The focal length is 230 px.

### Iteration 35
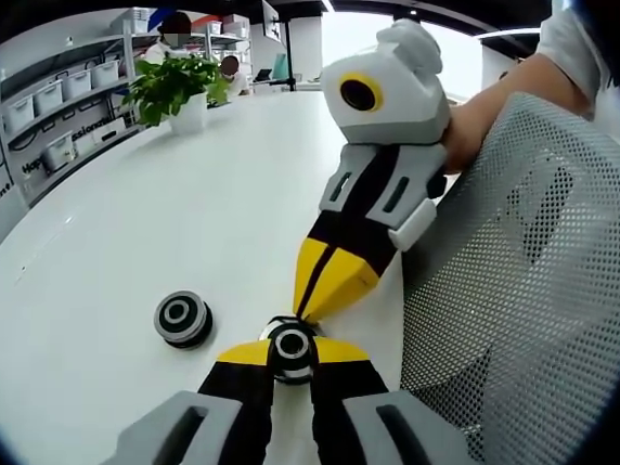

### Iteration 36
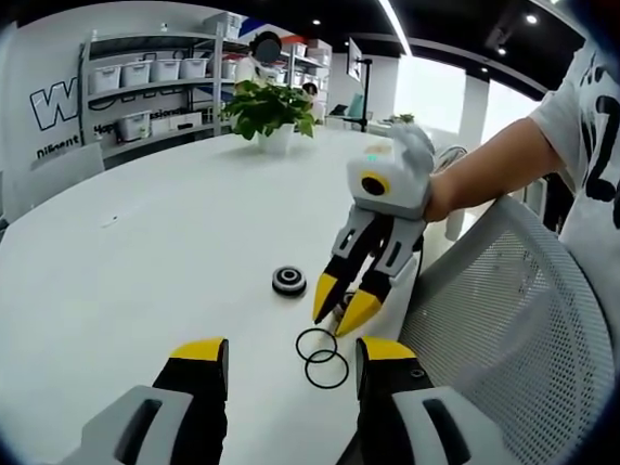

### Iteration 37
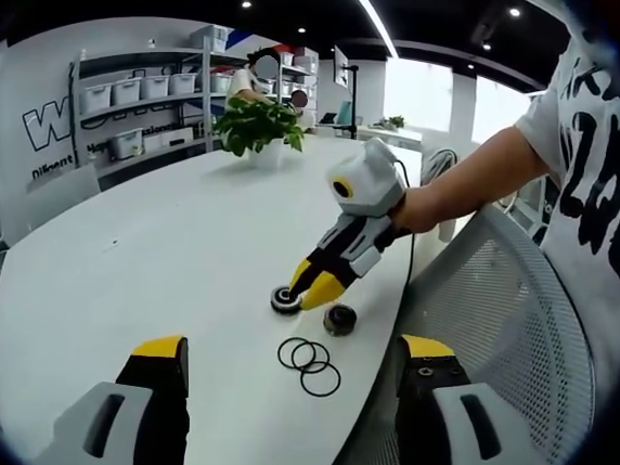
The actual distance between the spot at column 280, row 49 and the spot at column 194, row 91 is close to 250.1 centimeters.
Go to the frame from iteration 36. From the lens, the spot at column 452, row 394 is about 5.4 centimeters away.
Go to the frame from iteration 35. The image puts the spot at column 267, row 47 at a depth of 396.4 centimeters.
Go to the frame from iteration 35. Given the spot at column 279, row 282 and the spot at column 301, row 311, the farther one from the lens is the spot at column 279, row 282.
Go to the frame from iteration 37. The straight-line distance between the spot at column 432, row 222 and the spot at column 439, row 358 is 22.5 centimeters.
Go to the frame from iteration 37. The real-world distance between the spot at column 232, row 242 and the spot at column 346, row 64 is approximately 223.4 centimeters.
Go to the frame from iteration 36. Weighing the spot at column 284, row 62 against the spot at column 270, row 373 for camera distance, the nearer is the spot at column 270, row 373.
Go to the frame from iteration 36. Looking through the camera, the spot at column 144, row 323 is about 20.9 centimeters away.
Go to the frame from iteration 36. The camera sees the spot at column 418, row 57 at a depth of 374.3 centimeters.
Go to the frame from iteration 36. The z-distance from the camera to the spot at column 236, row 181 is 59.5 centimeters.
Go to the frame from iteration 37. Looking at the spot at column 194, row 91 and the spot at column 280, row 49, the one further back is the spot at column 280, row 49.
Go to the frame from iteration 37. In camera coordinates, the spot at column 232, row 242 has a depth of 43.5 centimeters.
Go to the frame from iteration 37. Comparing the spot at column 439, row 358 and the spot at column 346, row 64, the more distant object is the spot at column 346, row 64.
